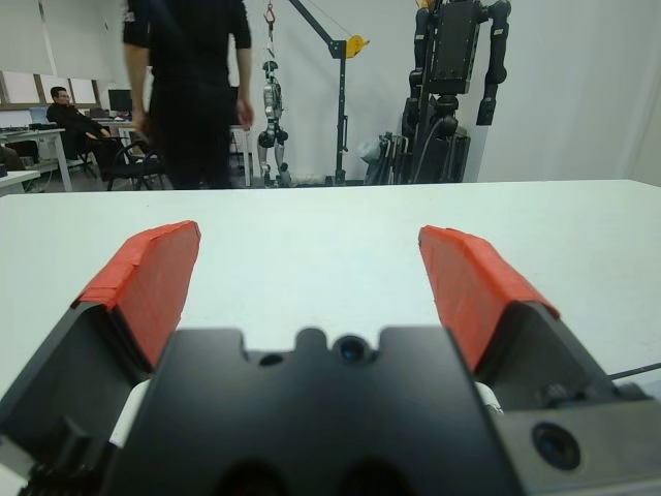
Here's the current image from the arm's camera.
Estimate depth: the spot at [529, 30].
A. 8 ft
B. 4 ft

A.

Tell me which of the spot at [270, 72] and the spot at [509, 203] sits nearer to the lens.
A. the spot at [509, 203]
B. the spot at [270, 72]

A.

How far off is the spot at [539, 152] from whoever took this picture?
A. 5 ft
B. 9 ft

B.

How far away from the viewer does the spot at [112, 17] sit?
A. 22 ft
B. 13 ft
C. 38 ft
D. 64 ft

B.

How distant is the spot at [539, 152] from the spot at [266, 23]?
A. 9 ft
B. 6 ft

A.

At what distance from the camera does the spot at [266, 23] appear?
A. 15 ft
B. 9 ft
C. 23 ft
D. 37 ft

B.

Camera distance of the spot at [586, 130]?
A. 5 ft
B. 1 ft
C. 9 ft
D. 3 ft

C.

